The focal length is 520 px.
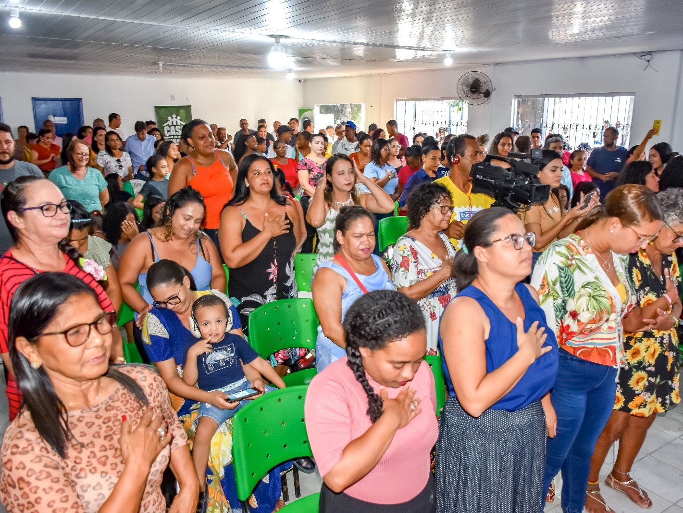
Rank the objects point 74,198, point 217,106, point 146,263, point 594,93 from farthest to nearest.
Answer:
1. point 217,106
2. point 594,93
3. point 74,198
4. point 146,263

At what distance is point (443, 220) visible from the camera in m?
2.80

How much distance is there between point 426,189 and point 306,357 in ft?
4.26

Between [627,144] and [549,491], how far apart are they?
8581mm

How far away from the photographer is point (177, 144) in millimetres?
15105

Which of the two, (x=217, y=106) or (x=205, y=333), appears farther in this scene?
(x=217, y=106)

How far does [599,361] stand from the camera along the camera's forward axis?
2.19m

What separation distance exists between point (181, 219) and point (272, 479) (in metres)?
1.46

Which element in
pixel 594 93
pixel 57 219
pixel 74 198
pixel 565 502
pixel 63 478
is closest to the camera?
pixel 63 478

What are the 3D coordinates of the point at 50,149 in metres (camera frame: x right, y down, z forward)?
(-5.74, -2.11, 10.30)

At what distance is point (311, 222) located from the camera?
3.63 m

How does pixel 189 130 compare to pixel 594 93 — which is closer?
pixel 189 130

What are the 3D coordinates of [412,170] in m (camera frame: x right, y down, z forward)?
(0.86, -1.05, 6.29)

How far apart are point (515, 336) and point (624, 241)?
2.67 ft

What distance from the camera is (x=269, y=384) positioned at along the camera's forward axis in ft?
8.76

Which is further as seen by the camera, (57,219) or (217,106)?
(217,106)

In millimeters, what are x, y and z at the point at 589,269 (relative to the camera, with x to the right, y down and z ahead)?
(1058, 54, 2180)

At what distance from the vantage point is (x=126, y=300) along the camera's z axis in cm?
289

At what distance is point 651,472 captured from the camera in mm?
2942

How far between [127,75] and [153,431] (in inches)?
612

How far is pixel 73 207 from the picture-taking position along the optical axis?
2.52m

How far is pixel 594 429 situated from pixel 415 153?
423 centimetres

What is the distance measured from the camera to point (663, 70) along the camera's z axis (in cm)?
851
